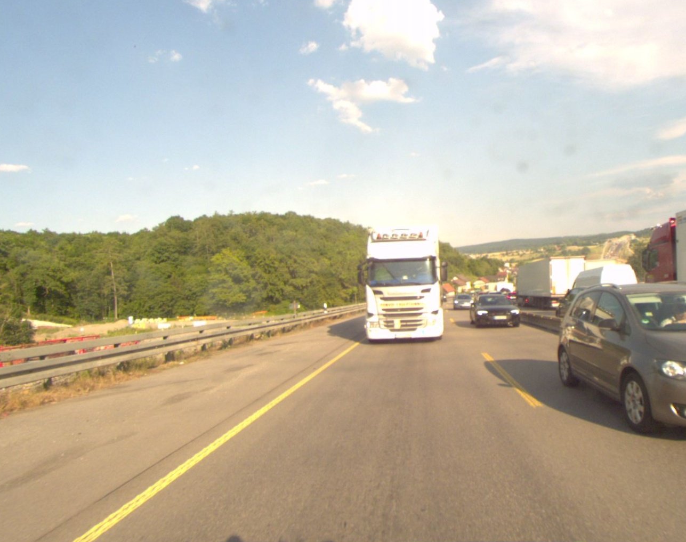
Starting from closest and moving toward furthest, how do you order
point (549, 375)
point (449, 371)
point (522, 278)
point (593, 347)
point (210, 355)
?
1. point (593, 347)
2. point (549, 375)
3. point (449, 371)
4. point (210, 355)
5. point (522, 278)

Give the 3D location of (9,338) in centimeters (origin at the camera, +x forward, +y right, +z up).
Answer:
(6344, -3804, -817)

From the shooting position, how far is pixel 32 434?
702 centimetres

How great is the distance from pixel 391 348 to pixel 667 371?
34.7 ft

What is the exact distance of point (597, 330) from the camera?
5892 mm

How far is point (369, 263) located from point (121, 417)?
9.01 meters

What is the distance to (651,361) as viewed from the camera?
16.3ft

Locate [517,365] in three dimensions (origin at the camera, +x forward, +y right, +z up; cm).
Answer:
(1006, 388, -207)

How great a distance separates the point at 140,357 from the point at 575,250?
30715mm

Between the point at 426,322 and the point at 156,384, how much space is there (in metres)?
8.37

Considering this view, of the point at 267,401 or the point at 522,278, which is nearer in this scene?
the point at 267,401

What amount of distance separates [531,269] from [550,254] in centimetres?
686

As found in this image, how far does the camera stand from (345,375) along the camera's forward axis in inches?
404

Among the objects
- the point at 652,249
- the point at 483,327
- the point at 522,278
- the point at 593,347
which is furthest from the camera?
the point at 522,278

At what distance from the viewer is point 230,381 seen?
10341 millimetres

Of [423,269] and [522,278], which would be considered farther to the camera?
[522,278]

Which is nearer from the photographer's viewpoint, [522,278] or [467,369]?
[467,369]

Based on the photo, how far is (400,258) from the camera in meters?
15.0

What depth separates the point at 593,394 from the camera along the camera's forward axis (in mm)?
5595

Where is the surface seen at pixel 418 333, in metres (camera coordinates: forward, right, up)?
(15.82, 2.63, -2.08)

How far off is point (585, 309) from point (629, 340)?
3.43ft

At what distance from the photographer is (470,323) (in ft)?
78.9

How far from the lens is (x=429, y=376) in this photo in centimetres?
958
